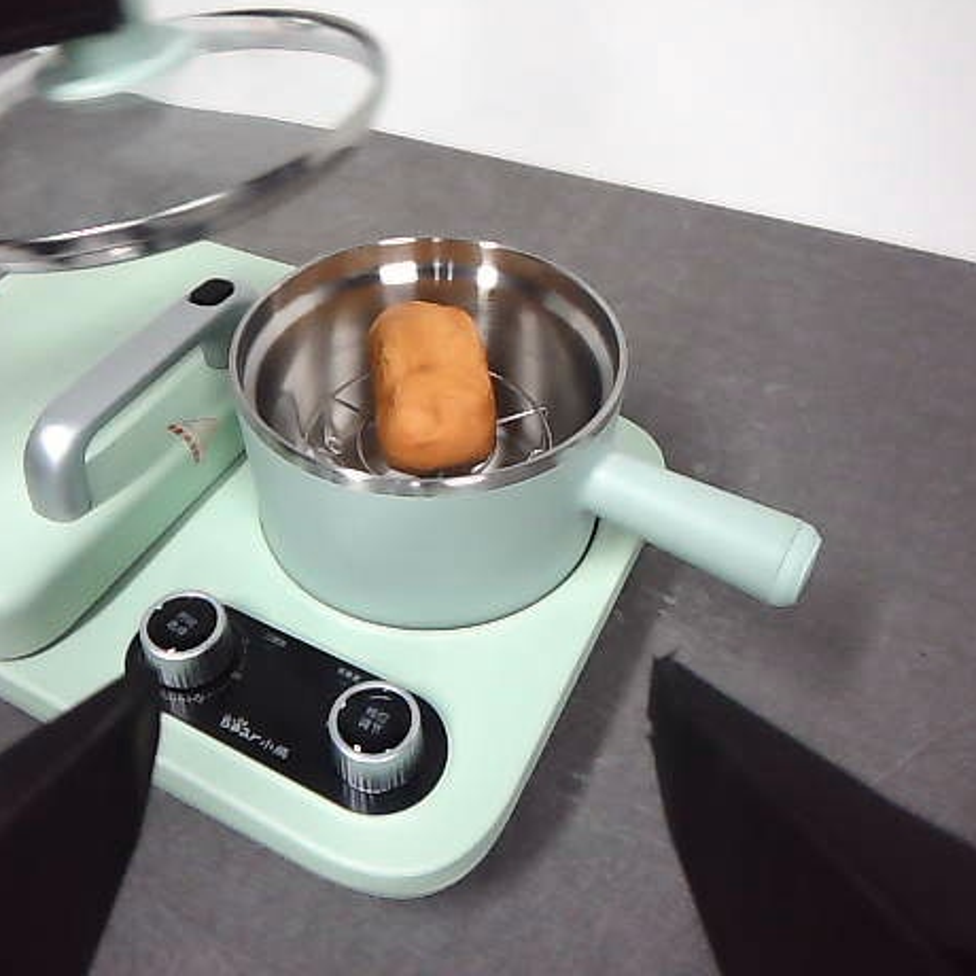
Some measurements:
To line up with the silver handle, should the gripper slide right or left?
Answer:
Left.
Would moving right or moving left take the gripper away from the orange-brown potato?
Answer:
Left.
